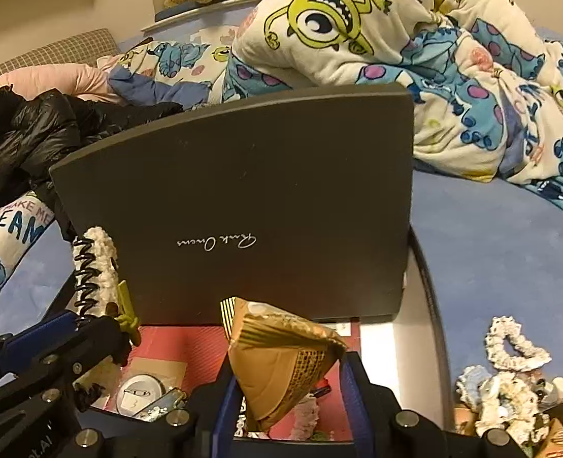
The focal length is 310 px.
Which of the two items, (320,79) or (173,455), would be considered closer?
(173,455)

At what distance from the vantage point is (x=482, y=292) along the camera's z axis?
313 mm

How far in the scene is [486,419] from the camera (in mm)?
149

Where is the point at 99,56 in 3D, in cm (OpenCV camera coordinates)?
(-91.0, -91.0, 120.8)

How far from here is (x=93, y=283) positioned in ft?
0.555

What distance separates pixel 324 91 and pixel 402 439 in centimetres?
20.0

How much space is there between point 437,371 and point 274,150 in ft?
0.569

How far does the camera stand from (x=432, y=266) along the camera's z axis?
36.2 cm

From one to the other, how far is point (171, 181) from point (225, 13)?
4.198 feet

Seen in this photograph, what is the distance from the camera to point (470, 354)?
0.826 ft

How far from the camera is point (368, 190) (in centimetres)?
21.6

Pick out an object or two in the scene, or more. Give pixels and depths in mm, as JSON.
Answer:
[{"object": "brown triangular snack packet", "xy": [281, 362], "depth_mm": 96}]

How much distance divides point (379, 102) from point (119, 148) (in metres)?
0.191

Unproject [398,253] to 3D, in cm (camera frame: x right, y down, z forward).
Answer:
(9.7, 1.9, 24.5)

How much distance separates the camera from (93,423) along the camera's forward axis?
148mm

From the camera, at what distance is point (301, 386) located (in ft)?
0.326

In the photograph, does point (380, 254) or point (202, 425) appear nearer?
point (202, 425)

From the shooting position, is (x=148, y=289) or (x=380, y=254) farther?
(x=148, y=289)
